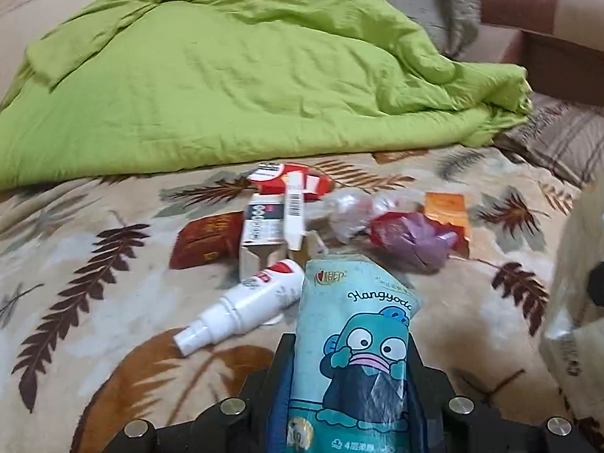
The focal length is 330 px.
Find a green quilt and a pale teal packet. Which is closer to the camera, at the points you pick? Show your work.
Green quilt: pixel (186, 71), depth ≈ 45.1 cm
Pale teal packet: pixel (347, 426), depth ≈ 8.3 cm
Comparison: 8.3 < 45.1
Closer to the camera: pale teal packet
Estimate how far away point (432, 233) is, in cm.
26.2
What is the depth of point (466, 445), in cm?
6.4
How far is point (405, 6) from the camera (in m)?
0.711
